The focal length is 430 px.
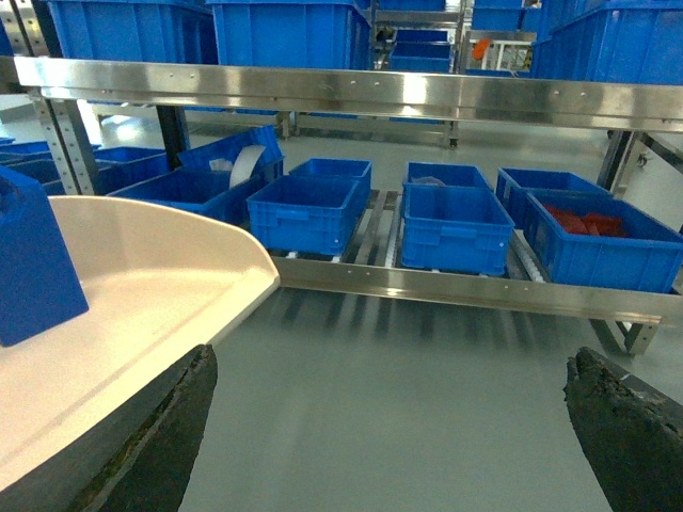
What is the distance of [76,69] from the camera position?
3.600 feet

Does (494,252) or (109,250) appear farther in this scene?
(494,252)

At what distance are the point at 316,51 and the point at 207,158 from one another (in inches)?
36.06

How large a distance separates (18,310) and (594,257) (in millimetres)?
1305

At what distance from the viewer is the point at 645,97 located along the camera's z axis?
0.961 metres

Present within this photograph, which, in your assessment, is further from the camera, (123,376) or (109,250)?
(109,250)

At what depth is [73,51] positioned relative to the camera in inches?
44.36

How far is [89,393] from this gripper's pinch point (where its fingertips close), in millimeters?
172

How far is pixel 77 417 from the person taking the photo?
7.39 inches

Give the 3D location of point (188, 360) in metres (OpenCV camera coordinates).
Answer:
(-0.036, 0.021, 0.094)

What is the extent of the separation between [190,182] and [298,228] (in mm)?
664

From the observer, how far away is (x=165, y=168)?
204.5cm

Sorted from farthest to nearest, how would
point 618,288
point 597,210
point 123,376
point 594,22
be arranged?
point 597,210 > point 618,288 > point 594,22 > point 123,376

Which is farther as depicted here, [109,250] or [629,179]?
[629,179]

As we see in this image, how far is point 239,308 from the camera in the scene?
25.3 cm

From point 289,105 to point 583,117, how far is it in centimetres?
70.2

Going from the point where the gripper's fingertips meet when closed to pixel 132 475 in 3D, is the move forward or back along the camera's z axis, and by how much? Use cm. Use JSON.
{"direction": "back", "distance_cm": 3.3}

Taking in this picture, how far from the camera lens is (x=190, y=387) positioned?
86mm

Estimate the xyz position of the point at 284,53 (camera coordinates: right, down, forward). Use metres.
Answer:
(-0.158, -0.509, 1.023)

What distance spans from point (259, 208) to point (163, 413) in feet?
4.279

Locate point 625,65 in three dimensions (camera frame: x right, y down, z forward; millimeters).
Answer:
(622, -452, 959)

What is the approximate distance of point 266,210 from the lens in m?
1.339

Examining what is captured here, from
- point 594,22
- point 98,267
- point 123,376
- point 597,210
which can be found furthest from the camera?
point 597,210

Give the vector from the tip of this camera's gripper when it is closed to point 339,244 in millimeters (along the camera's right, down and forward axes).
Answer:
(-41, -88, 1267)

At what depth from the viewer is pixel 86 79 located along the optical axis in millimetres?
1101

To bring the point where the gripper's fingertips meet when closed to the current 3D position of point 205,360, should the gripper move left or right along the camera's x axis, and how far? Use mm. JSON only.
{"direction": "left", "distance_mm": 40}

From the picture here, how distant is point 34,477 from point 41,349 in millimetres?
205
